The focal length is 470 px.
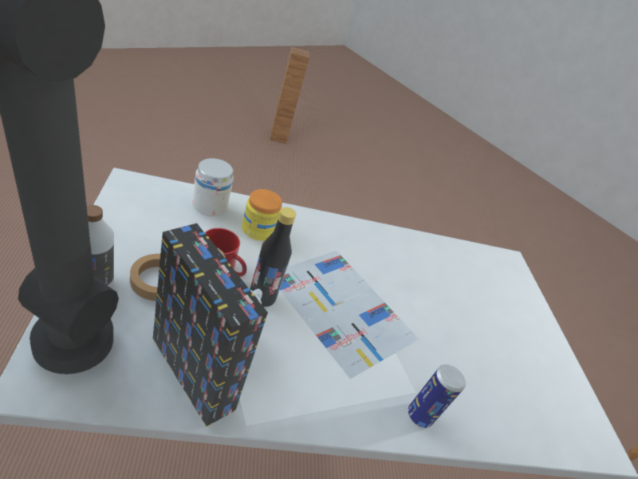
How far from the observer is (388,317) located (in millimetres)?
1049

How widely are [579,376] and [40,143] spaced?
114.9cm

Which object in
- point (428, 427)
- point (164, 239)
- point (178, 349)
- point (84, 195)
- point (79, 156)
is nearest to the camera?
point (79, 156)

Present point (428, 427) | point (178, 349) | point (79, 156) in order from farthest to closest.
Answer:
point (428, 427) → point (178, 349) → point (79, 156)

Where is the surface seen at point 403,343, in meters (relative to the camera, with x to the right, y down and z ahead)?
(0.182, 0.223, 1.004)

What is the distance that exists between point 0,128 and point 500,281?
7.609ft

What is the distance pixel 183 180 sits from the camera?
2.335 metres

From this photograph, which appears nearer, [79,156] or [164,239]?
[79,156]

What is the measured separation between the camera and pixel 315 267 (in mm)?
1104

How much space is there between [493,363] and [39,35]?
99.6 centimetres

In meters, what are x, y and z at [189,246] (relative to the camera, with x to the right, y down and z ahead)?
(-0.186, 0.010, 0.672)

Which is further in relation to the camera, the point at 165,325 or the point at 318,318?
the point at 318,318

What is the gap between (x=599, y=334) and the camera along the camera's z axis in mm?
2358

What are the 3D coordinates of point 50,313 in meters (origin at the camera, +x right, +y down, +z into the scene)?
(-0.387, 0.107, 0.677)

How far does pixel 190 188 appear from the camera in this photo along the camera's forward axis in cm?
119.1

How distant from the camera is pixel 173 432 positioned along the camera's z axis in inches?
28.92

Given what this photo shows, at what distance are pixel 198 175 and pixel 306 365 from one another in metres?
0.496

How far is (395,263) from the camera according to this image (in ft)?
3.929

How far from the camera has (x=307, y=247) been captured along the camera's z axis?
1148 mm

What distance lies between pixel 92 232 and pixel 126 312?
166 mm

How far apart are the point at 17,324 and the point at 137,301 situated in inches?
36.13

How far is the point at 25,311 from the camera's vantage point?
1.574 metres

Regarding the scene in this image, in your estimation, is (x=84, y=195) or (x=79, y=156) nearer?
(x=79, y=156)
